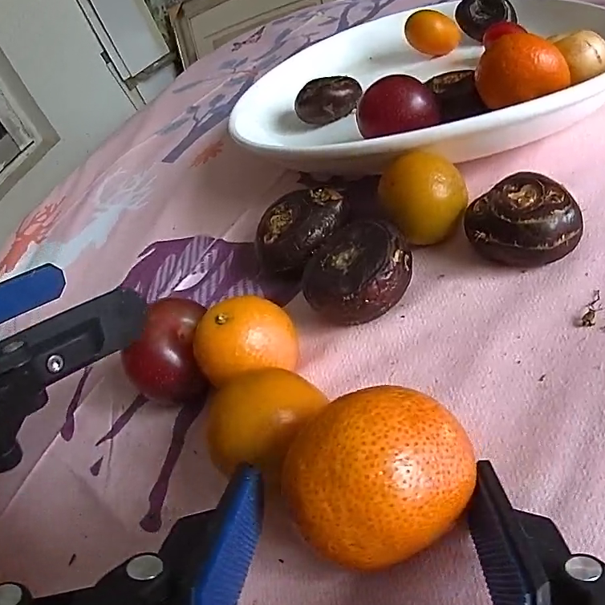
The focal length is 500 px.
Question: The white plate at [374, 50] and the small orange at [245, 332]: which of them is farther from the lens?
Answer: The white plate.

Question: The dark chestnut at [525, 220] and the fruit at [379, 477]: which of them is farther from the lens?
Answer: The dark chestnut.

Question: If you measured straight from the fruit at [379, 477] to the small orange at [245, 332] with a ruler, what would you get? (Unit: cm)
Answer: 7.7 cm.

